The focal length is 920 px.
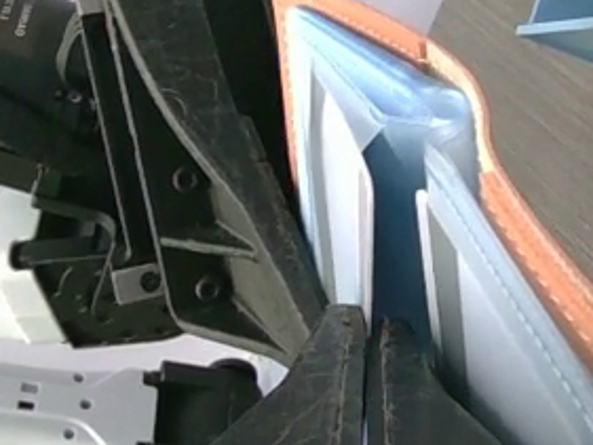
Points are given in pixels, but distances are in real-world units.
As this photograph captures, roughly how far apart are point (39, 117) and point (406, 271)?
0.736 ft

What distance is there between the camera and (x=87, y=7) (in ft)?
0.813

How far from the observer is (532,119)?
0.499m

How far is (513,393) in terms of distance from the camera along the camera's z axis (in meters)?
0.103

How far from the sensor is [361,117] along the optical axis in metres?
0.134

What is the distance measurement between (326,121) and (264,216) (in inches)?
2.05

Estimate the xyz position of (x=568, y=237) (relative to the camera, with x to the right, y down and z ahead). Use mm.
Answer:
(134, 7, 437)

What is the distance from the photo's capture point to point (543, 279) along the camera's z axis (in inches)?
4.18

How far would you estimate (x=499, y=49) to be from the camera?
559mm

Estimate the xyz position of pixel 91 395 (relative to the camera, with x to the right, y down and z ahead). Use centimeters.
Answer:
(-10.7, 9.2, 49.7)

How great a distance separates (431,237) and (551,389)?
31 millimetres

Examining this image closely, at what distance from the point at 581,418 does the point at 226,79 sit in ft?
0.496

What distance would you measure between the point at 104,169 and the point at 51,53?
50 millimetres

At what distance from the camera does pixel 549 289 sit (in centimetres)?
10.5

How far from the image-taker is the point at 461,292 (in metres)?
0.113

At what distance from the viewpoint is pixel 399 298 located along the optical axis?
0.435 ft

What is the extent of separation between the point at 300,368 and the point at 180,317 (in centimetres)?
13.5

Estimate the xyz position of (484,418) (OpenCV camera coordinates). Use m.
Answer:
(0.024, 0.024, 0.112)
